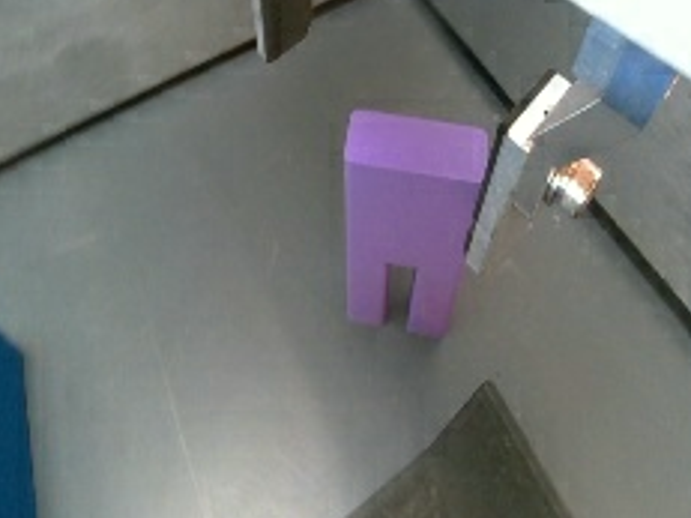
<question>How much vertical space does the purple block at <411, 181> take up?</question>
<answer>10.0 centimetres.</answer>
